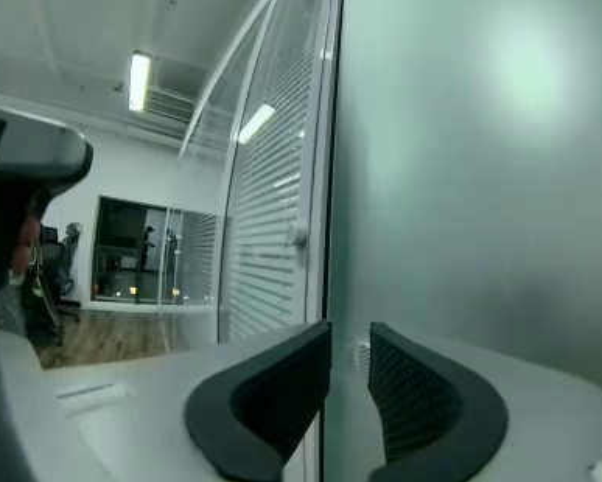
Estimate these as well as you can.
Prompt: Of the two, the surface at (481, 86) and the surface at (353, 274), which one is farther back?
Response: the surface at (353, 274)

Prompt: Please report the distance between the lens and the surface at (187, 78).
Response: roughly 288.0 centimetres

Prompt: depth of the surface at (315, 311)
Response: roughly 30.4 centimetres

